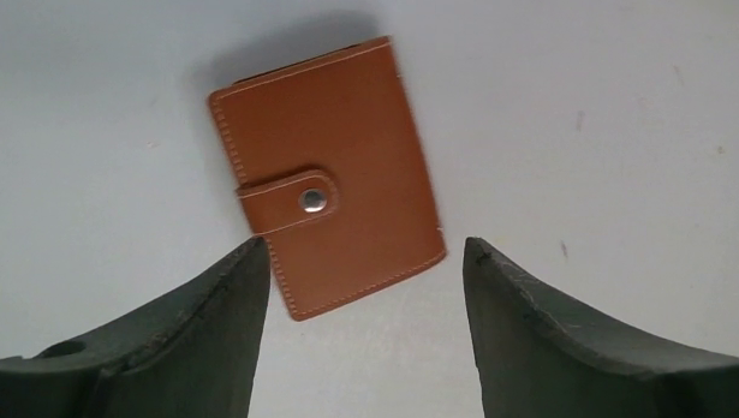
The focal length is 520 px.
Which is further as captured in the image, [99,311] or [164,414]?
[99,311]

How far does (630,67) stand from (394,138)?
0.462 ft

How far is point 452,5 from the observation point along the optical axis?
22.8cm

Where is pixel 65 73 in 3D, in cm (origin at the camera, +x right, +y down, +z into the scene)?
(-11.4, -5.1, 19.0)

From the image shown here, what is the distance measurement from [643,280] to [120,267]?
0.931ft

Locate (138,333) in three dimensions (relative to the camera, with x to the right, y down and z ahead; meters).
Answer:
(-0.037, 0.020, 0.082)

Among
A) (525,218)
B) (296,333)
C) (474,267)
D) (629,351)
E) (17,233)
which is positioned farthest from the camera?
(525,218)

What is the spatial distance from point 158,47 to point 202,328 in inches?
5.74

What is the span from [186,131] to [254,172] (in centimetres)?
3.3

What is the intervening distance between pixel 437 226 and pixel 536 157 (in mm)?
68

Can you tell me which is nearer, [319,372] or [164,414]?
[164,414]

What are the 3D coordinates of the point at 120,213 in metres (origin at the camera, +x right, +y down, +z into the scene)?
(-0.101, 0.002, 0.210)

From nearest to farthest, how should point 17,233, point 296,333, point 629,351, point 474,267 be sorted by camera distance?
point 629,351, point 474,267, point 17,233, point 296,333

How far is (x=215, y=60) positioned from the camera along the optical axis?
20.5 cm

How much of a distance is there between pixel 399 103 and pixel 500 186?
7.7 centimetres

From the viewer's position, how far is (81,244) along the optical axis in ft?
0.685

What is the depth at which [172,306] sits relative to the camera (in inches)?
3.72

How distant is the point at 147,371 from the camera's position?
69mm

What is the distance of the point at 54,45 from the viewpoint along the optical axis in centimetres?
18.7

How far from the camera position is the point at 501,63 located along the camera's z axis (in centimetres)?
24.3

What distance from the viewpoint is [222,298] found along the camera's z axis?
0.333 feet

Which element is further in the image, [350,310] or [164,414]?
[350,310]

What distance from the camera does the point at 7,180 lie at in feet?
0.638
